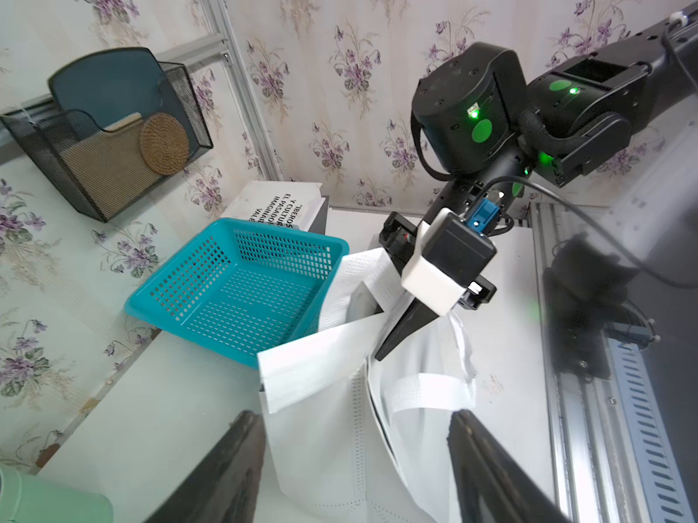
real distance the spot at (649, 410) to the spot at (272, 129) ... 95 centimeters
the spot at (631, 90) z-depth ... 21 centimeters
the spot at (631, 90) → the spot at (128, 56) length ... 65 centimeters
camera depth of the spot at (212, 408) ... 49 centimeters
